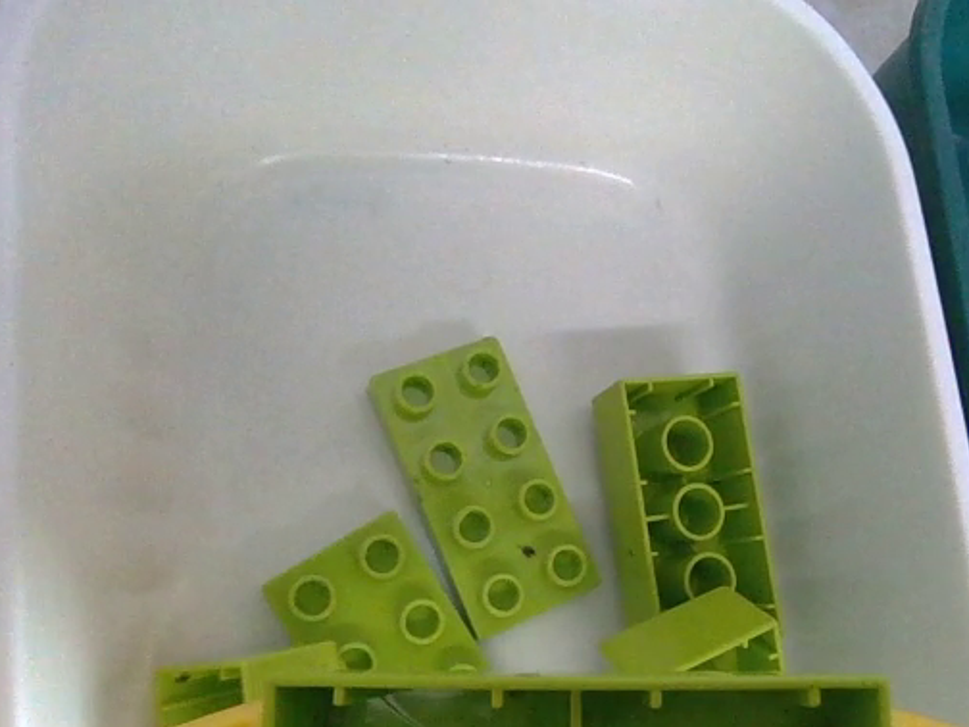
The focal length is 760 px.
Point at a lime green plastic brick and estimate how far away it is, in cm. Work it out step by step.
Location: (452, 408)
Endpoints: (429, 358), (542, 611)
Span in pixels = √((542 − 429)² + (611 − 358)²) = 277 px
Physical span ≈ 6.2 cm
Distance = focal length × physical span ÷ span in pixels = 760 × 6.2 ÷ 277 = 17.0 cm
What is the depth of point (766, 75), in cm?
16.3
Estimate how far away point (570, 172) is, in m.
0.20
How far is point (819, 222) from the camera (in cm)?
17.0
